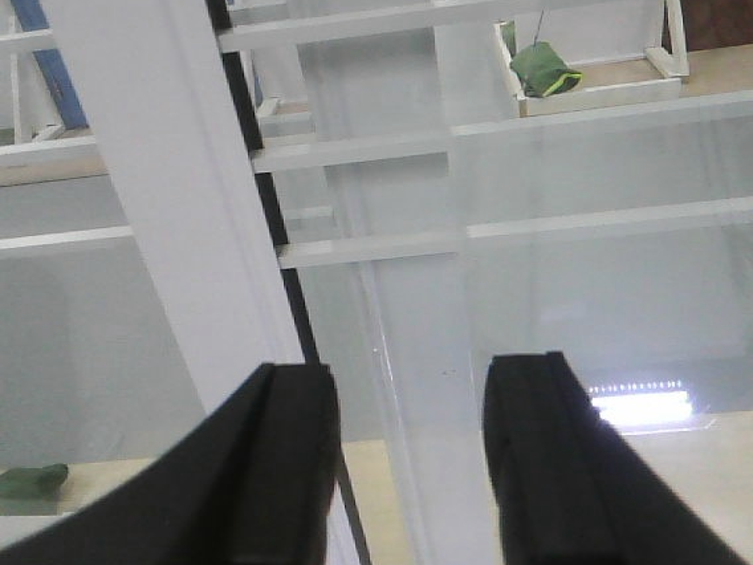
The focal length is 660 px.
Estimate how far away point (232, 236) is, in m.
0.408
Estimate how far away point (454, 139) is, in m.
0.397
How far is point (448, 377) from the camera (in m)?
0.489
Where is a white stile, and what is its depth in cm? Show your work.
Pixel: (147, 142)
Opposite edges: (112, 179), (242, 141)
Size in pixels = sqrt((242 - 112)^2 + (179 - 141)^2) = 135 px
Real size ≈ 7.3 cm
Depth = focal length * real size / size in pixels = 660 * 7.3 / 135 = 35.7 cm
